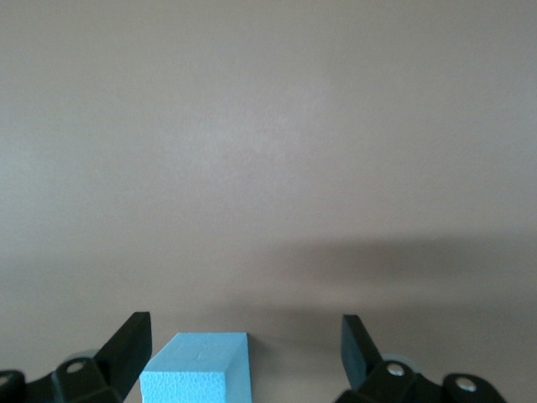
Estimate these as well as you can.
You're trying to reach the sky-blue block. Move left or right? Answer in a sentence. -> In this image, the sky-blue block sits on the gripper's left.
Along the approach direction, how far must the gripper still advance to reach the sky-blue block? Answer in a sentence. -> The sky-blue block lies ahead of the gripper tips, along the gripper axis, by 3.1 cm.
In the wrist camera image, does the gripper need to move up or down to point straight at the sky-blue block? Answer in a sentence. -> To face the sky-blue block head-on, the arm should shift in its camera frame down.
